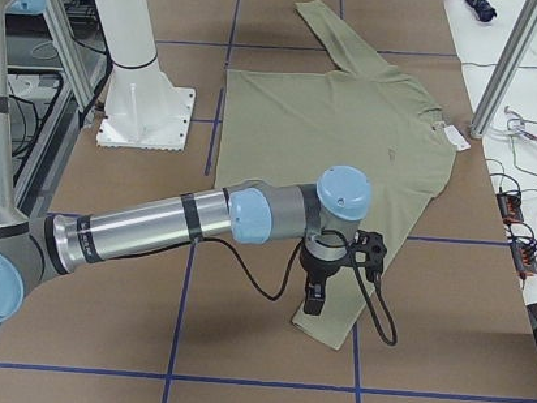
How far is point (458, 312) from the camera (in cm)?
111.1
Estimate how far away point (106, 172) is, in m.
1.352
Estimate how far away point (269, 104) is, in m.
1.517
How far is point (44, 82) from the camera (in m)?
2.717
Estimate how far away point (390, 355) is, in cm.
104.9
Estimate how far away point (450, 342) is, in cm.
106.4
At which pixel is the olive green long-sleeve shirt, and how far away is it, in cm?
(369, 114), 150.0 cm
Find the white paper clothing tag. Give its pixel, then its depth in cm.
(454, 134), 143.6 cm
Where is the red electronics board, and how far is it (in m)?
(508, 204), 1.376 m
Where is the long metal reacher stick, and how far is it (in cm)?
(516, 123), 162.5 cm
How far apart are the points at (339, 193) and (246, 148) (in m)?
0.807
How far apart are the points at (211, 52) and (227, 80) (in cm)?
18.0
